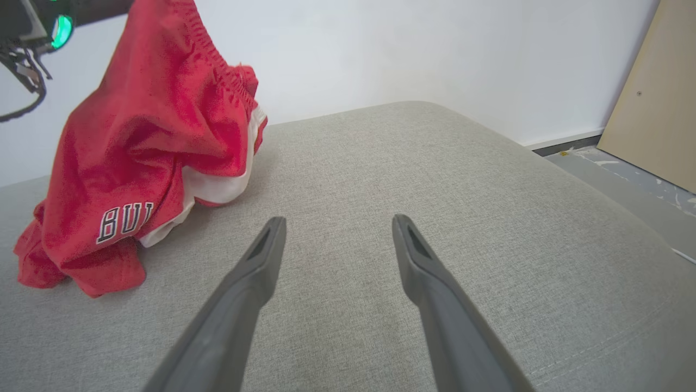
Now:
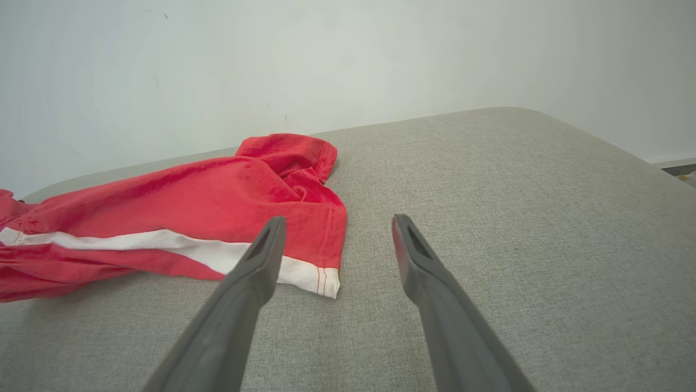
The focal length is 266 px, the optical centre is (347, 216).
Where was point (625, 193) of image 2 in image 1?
[493, 172]
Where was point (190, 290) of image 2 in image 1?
[88, 311]
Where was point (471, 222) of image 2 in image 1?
[368, 210]
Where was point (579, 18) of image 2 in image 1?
[469, 17]
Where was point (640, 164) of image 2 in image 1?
[510, 147]
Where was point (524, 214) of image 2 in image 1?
[412, 198]
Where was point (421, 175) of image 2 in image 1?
[327, 170]
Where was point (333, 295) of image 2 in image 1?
hidden
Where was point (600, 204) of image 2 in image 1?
[473, 184]
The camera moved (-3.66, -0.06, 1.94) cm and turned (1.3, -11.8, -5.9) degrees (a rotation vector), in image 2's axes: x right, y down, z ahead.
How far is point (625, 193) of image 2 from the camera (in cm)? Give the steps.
Same point in image 1: (493, 172)
Lens distortion: too large to triangulate
Estimated depth: about 24.4 cm
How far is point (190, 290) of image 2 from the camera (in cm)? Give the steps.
Same point in image 1: (88, 311)
Lens distortion: too large to triangulate
Estimated depth: about 22.5 cm
